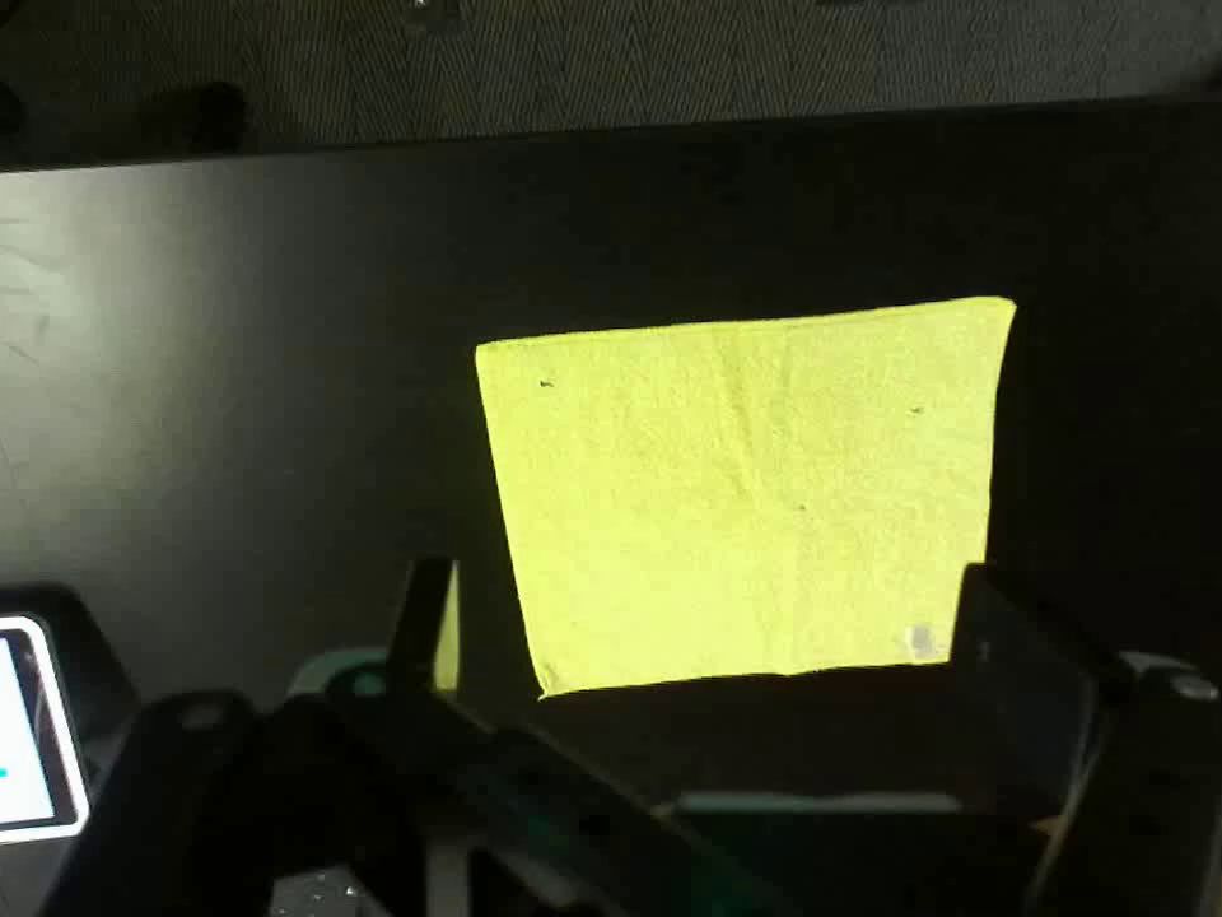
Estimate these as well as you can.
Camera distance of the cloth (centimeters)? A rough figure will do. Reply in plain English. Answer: It's about 68 centimeters away.
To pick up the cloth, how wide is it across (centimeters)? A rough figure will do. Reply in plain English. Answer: I'd put it at 36 centimeters.
